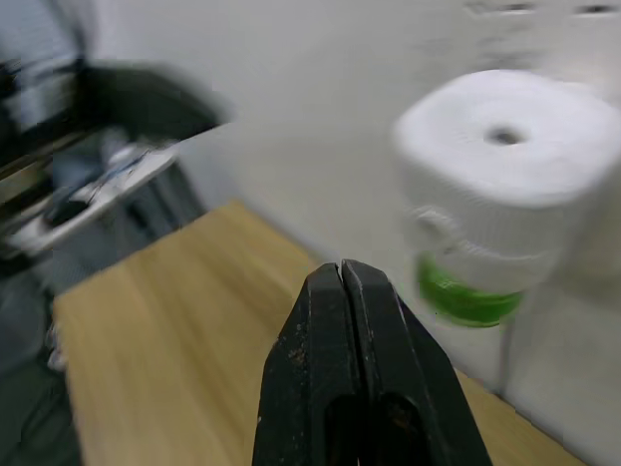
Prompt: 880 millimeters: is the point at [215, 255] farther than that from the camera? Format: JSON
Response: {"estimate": false}

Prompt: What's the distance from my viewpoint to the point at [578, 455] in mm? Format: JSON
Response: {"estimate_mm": 269}

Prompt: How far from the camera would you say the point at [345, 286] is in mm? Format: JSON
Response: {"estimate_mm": 82}

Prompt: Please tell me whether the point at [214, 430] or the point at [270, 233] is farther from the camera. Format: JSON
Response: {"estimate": "point at [270, 233]"}

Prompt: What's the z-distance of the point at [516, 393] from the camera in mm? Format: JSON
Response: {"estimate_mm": 283}

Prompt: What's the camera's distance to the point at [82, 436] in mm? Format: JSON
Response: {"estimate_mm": 346}

